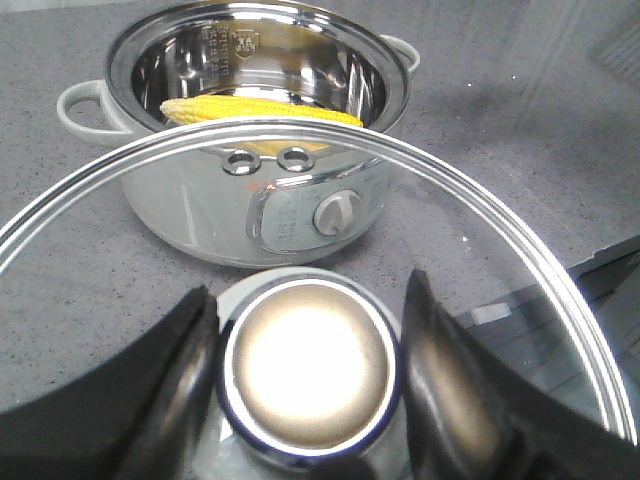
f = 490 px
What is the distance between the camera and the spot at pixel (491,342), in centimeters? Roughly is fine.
The camera is 40 centimeters from the spot at pixel (491,342).

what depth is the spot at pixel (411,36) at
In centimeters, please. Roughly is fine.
About 75 centimeters from the camera.

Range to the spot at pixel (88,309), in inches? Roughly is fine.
I'd say 15 inches.

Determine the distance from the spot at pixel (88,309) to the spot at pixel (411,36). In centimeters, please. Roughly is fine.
My estimate is 60 centimeters.

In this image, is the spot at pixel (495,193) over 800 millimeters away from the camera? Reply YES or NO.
NO.

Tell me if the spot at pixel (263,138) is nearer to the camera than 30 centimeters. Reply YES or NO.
YES.

